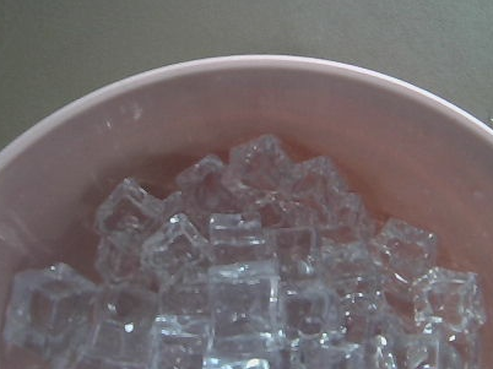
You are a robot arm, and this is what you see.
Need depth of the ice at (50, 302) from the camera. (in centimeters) The depth is 19.7 cm.
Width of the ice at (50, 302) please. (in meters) Maybe 0.027 m.
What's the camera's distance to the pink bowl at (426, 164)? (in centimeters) Depth: 17.3 cm.
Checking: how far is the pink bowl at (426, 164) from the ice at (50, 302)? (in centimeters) It's about 13.3 cm.
